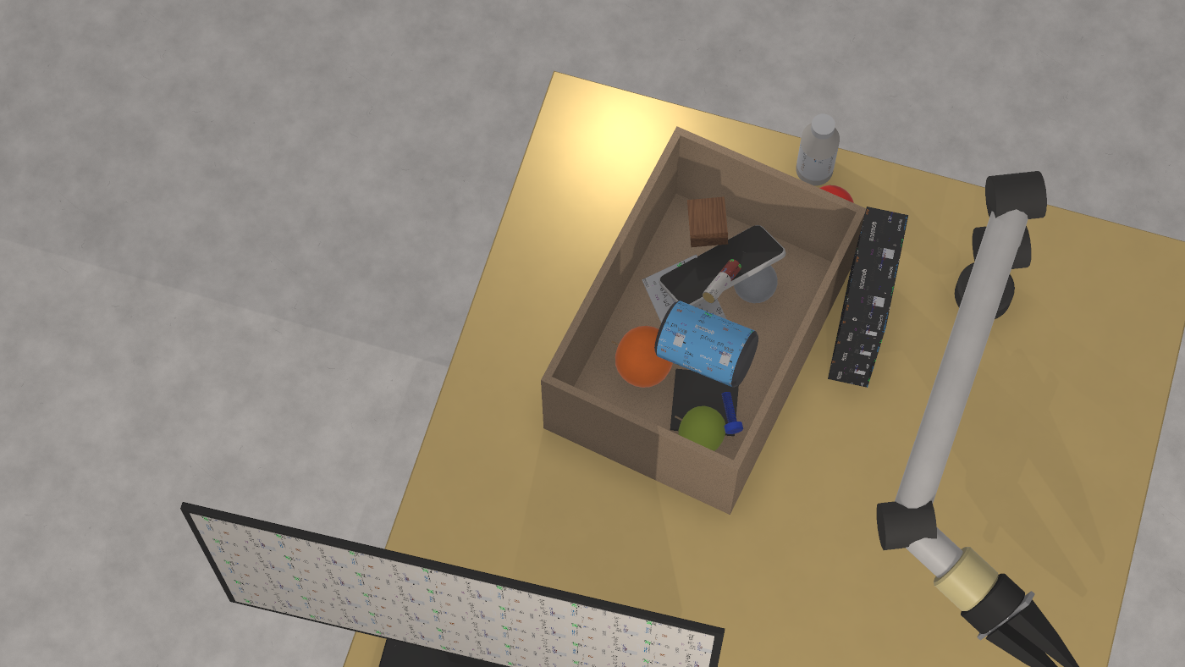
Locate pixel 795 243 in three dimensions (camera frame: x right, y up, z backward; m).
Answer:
(0.264, 0.117, -3.025)

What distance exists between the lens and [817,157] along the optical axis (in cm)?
299.2

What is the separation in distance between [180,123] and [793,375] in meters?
1.51

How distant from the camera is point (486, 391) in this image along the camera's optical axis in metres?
2.96

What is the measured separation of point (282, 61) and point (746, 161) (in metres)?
1.38

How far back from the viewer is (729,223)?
3044 mm

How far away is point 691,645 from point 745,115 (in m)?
1.71

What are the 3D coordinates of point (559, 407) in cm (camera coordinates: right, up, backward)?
(-4.0, -9.1, -283.8)

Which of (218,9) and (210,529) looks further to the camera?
(218,9)

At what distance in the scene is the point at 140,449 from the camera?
3762mm

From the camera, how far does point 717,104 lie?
399.9cm

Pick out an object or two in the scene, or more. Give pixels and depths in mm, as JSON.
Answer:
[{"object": "box", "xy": [868, 296], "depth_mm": 2784}, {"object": "can", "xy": [706, 344], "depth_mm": 2808}]

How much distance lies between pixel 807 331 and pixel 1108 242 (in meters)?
0.49

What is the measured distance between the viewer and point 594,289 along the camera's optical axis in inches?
111.29

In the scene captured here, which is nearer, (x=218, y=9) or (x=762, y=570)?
(x=762, y=570)

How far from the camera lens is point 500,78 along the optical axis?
401.8 centimetres

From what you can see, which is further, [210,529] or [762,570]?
[762,570]

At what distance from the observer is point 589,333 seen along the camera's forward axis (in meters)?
2.90
